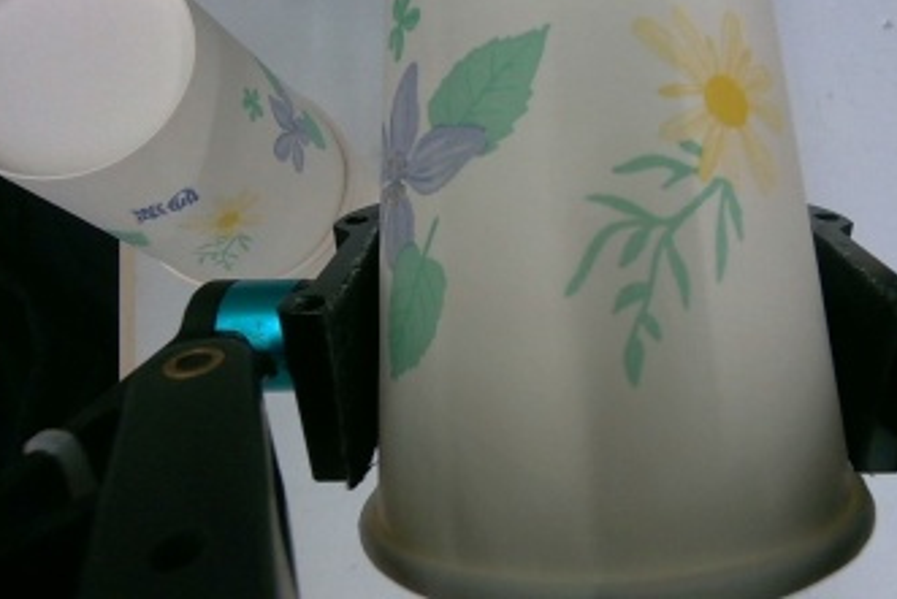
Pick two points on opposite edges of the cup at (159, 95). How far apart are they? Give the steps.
Physical span ≈ 5.3 cm
Edges: (91, 221), (205, 12)
Apparent span = √((205 − 91)² + (221 − 12)²) = 238 px
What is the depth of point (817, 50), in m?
0.322
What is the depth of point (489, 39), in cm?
6.5
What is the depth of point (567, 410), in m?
0.061
